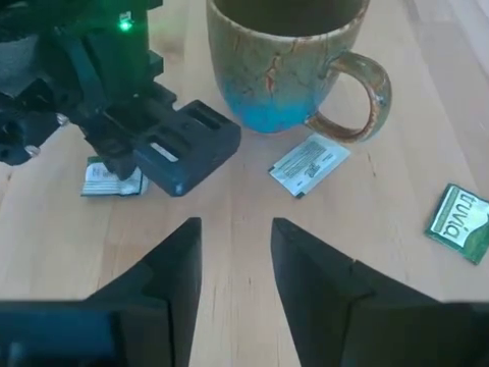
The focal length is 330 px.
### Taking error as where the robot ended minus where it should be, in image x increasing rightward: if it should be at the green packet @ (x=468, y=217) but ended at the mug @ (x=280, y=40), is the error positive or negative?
Negative.

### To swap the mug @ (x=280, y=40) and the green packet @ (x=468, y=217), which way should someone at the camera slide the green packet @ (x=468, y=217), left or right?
Left.

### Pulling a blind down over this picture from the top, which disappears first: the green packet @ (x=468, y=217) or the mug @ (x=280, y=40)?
The mug.

